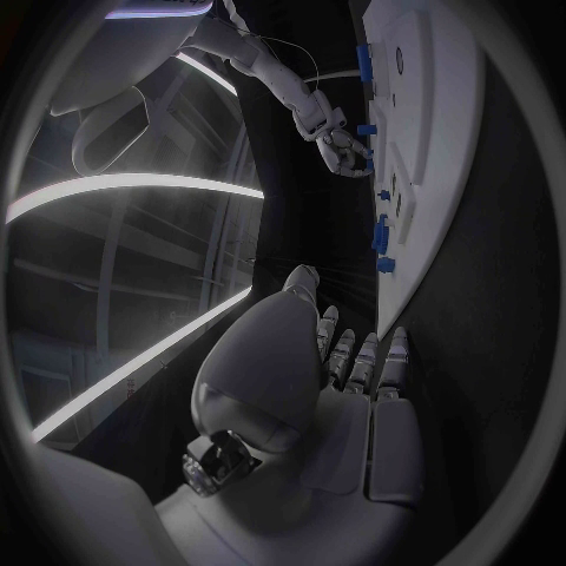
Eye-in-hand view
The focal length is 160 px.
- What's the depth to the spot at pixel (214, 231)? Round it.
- about 2.5 metres
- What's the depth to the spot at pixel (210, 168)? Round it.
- about 2.5 metres
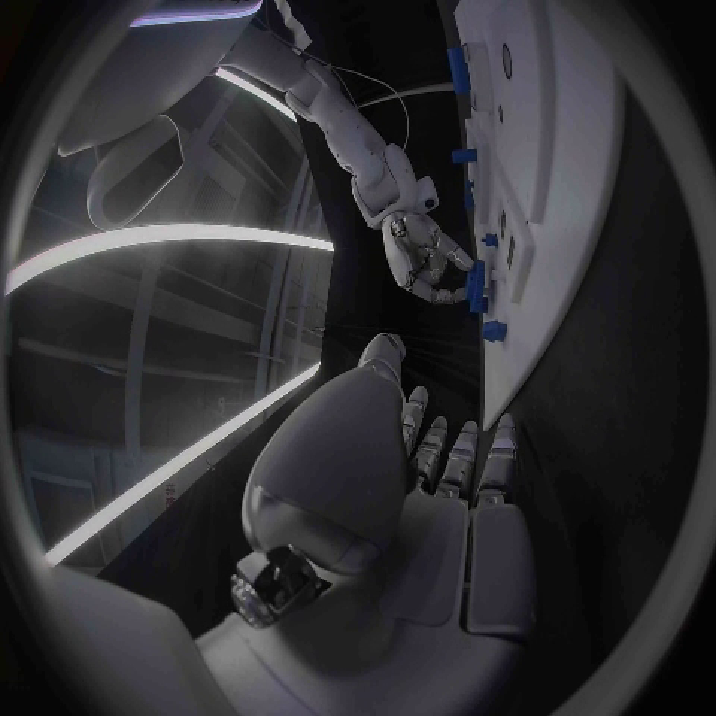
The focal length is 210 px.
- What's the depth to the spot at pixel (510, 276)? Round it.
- about 0.1 metres
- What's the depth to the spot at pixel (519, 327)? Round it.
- about 0.1 metres
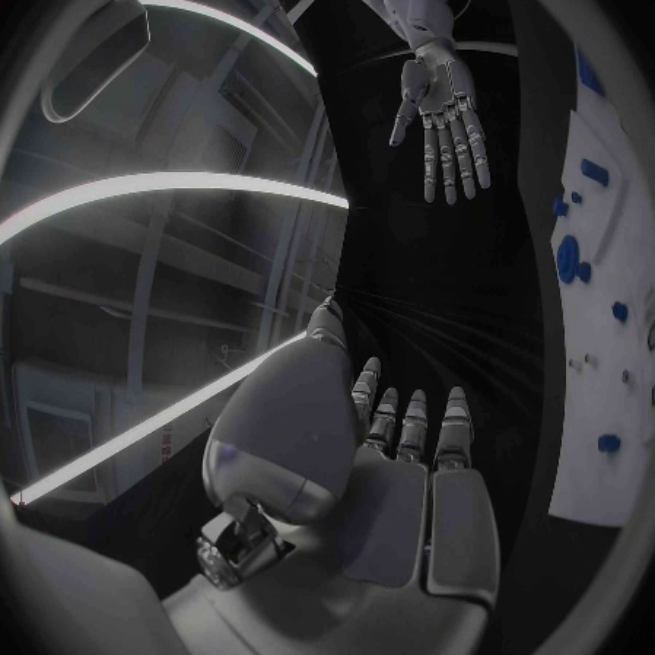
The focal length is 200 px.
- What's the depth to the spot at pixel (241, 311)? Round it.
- about 2.2 metres
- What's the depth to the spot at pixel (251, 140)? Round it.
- about 2.1 metres
